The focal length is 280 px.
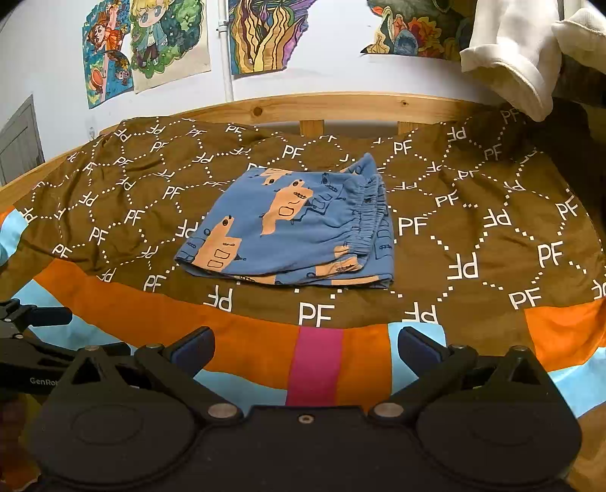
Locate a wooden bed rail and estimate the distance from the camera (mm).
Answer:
[341,110], 478 mm

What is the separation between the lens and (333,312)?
26.5cm

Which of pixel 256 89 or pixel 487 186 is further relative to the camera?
pixel 256 89

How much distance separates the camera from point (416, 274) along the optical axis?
0.264 metres

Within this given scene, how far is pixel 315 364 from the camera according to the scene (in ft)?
0.718

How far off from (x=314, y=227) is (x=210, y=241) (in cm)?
11.4

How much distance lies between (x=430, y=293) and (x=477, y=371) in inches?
7.38

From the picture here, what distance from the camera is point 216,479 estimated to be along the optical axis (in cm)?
3.6

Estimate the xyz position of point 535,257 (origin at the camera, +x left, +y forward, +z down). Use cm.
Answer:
(-22.7, 21.5, -0.5)

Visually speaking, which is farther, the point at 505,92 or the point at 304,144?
the point at 304,144

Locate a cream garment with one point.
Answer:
(511, 57)

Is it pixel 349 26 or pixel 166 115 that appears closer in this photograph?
pixel 349 26

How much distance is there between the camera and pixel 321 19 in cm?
42.5

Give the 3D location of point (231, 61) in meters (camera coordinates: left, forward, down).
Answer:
(0.171, 0.505, -0.454)

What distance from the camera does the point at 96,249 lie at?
34.5 centimetres

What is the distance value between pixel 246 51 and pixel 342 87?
0.767 ft

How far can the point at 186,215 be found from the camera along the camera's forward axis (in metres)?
0.378

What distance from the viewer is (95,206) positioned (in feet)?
1.163

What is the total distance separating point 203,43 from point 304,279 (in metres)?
0.625
